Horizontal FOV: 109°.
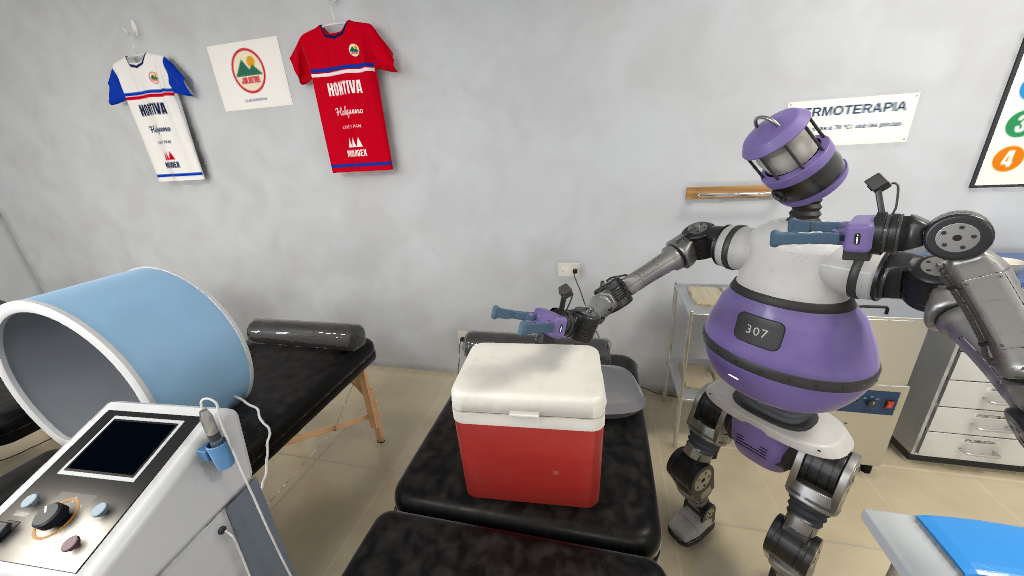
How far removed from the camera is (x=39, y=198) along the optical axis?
307.0 centimetres

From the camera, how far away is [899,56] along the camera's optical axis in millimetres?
1581

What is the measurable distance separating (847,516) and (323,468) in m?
2.440

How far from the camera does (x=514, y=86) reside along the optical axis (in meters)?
1.960

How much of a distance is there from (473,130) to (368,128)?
61.9cm

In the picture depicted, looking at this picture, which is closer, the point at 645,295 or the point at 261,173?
the point at 645,295

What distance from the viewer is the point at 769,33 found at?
165.0 centimetres

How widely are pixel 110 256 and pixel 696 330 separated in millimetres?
4611

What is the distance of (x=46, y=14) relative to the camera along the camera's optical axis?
243.9 cm

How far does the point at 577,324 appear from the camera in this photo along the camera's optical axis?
857 millimetres

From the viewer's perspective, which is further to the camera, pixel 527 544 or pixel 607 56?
pixel 607 56

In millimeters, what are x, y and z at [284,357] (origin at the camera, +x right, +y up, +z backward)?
(-1085, -331, -1766)

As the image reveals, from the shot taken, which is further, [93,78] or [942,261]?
[93,78]

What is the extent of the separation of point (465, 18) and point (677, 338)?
2128 millimetres

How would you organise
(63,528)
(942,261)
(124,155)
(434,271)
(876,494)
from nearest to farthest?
1. (63,528)
2. (942,261)
3. (876,494)
4. (434,271)
5. (124,155)

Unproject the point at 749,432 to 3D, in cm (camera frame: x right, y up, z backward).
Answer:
(75.3, -45.8, -117.4)

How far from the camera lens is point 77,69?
2.537 meters

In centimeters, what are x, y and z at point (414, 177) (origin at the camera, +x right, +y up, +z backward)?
(-59.7, 67.6, -226.6)

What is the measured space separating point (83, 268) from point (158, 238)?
3.454ft

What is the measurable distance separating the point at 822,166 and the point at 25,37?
4.611 m

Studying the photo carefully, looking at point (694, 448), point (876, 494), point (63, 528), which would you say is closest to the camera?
point (63, 528)

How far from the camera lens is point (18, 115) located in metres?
2.802

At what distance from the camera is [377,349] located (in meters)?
2.825
